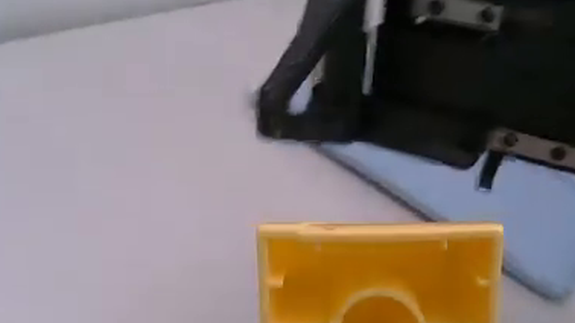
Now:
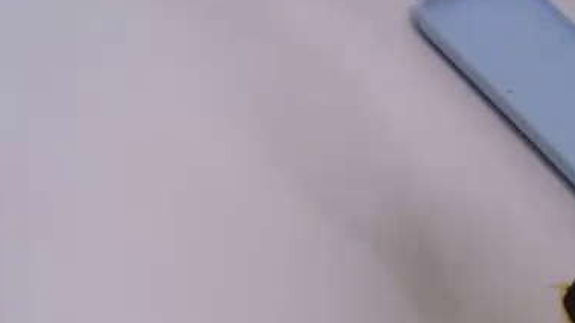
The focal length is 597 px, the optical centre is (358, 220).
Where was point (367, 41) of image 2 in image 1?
[214, 122]
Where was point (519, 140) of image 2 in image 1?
[366, 180]
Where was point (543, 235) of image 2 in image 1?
hidden
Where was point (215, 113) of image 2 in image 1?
[68, 198]
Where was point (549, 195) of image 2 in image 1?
[398, 219]
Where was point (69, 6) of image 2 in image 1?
out of view
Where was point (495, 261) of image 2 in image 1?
hidden
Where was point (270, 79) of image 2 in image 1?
[120, 165]
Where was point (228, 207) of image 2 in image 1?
[82, 270]
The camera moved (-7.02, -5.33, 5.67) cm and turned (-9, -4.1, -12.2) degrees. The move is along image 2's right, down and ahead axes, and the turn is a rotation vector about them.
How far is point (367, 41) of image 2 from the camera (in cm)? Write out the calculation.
In image 1: (214, 122)
Lens distortion: small
Without the rotation = (214, 122) rotated by (9, 4.1, 12.2) degrees = (288, 0)
Disparity in x = 288 - 367 = -79 px
Pixels from centre = 288 - 358 = -70 px
Depth = (focal length · move right - pixels from centre · move ahead) / disparity = (597 · (-7.02) - (-70) · 5.67) / (-79) = (-4190.94 - (-396.9)) / (-79) = -3794.04 / (-79) = 48.0 cm
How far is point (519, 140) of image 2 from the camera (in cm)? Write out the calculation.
In image 1: (366, 180)
Lens distortion: small
Without the rotation = (366, 180) rotated by (9, 4.1, 12.2) degrees = (428, 92)
Disparity in x = 428 - 519 = -91 px
Pixels from centre = 428 - 358 = 70 px
Depth = (focal length · move right - pixels from centre · move ahead) / disparity = (597 · (-7.02) - 70 · 5.67) / (-91) = (-4190.94 - 396.9) / (-91) = -4587.84 / (-91) = 50.4 cm
